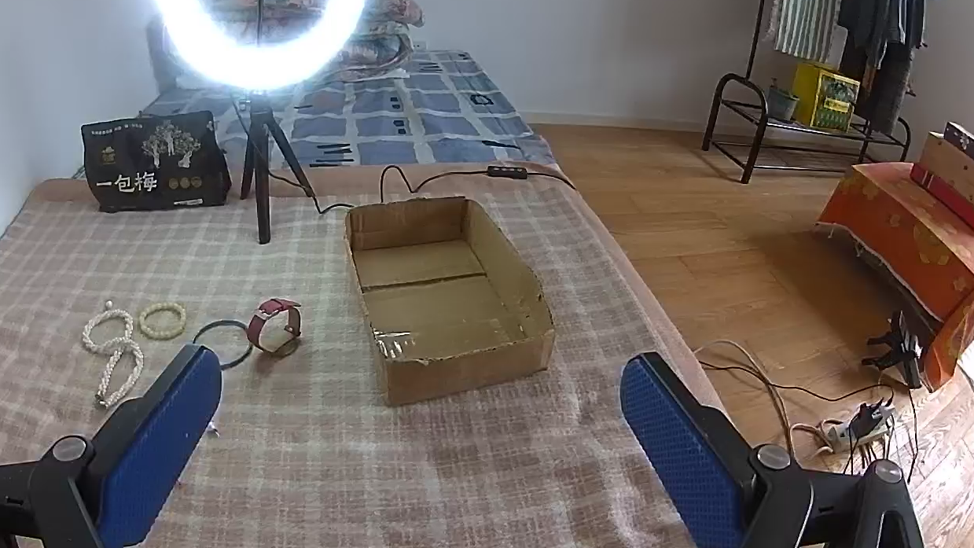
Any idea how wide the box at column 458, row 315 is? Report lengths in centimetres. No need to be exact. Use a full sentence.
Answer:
The box at column 458, row 315 is approximately 19 centimetres in width.
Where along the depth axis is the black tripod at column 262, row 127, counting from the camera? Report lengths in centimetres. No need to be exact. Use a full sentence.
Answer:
The black tripod at column 262, row 127 appears at a camera distance of 64 centimetres.
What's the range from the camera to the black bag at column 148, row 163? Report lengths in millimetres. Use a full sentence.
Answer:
The black bag at column 148, row 163 lies at roughly 668 millimetres from the camera.
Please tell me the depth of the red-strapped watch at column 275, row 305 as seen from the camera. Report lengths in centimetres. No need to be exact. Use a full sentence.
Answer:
The camera sees the red-strapped watch at column 275, row 305 at a depth of 46 centimetres.
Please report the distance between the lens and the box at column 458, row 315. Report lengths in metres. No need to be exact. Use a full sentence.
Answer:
Measured from the camera, the box at column 458, row 315 is 0.52 metres away.
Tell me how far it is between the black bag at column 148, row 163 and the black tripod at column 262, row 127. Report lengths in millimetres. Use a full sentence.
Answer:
Measured in 3D, the distance from the black bag at column 148, row 163 to the black tripod at column 262, row 127 is 210 millimetres.
